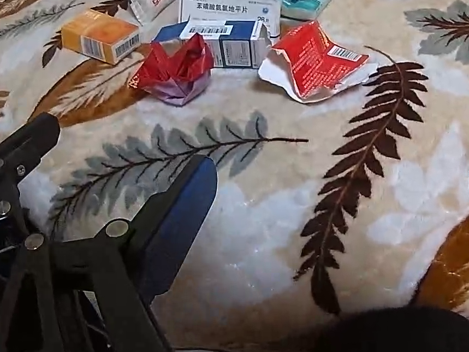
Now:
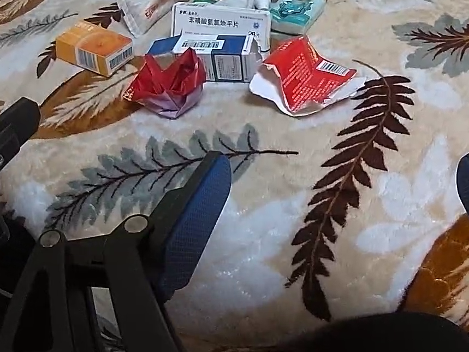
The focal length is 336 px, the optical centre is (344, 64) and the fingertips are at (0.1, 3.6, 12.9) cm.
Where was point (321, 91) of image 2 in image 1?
[332, 77]
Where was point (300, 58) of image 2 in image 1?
[310, 43]
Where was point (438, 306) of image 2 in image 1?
[451, 301]
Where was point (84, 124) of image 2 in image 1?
[89, 113]
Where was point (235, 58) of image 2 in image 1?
[243, 43]
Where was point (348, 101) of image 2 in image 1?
[359, 87]
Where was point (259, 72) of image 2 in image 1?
[268, 58]
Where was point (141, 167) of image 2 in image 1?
[146, 156]
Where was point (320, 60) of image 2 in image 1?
[331, 45]
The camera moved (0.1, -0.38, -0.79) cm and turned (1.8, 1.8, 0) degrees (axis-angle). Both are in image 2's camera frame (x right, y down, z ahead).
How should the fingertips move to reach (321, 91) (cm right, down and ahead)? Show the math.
Same point in image 1: (332, 77)
Lens distortion: small
With the camera's turn undone = (332, 77) rotated by (-1.8, -1.8, 0) degrees = (321, 88)
Disparity in y = 88 − 91 = -3 px, too small to triangulate
Estimated depth ≈ 30.4 cm
Right of the camera = (x − centre x) × depth ÷ focal length = (321 − 344) × 30.4 ÷ 336 = -2.1 cm
Down from the camera = (y − centre y) × depth ÷ focal length = (91 − 64) × 30.4 ÷ 336 = 2.4 cm
Offset = (right, down, depth) − fingertips = (-2.1, 2.4, 30.4) − (0.1, 3.6, 12.9) = (-2.2, -1.2, 17.5) cm
Is that point where the fingertips would close? no
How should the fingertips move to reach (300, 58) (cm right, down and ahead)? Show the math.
Same point in image 1: (310, 43)
Lens distortion: small
With the camera's turn undone = (310, 43) rotated by (-1.8, -1.8, 0) degrees = (299, 54)
Disparity in y = 54 − 58 = -4 px, too small to triangulate
Estimated depth ≈ 31.4 cm
Right of the camera = (x − centre x) × depth ÷ focal length = (300 − 344) × 31.4 ÷ 336 = -4.1 cm
Down from the camera = (y − centre y) × depth ÷ focal length = (58 − 64) × 31.4 ÷ 336 = -0.6 cm
Offset = (right, down, depth) − fingertips = (-4.1, -0.6, 31.4) − (0.1, 3.6, 12.9) = (-4.2, -4.2, 18.5) cm
Is that point where the fingertips would close? no
